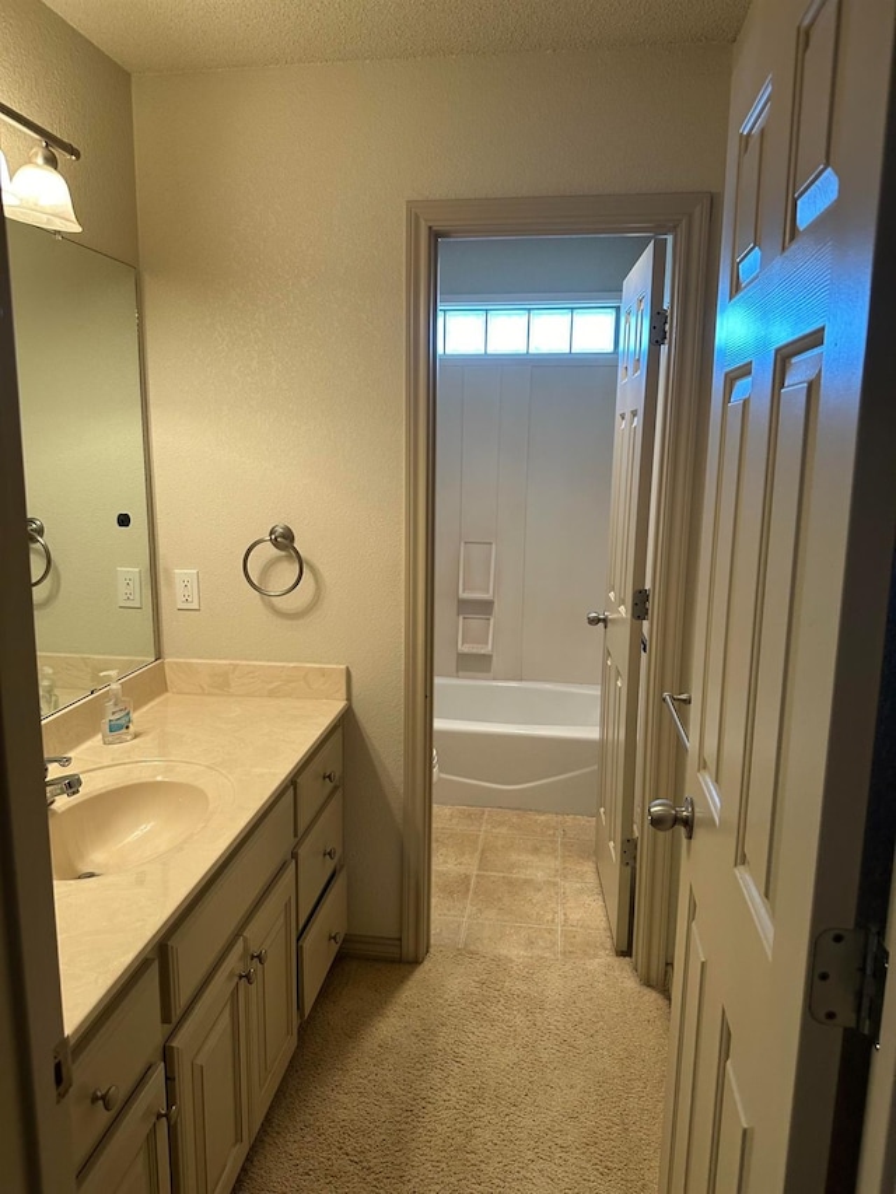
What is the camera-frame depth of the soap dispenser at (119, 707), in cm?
191.6
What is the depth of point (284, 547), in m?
2.223
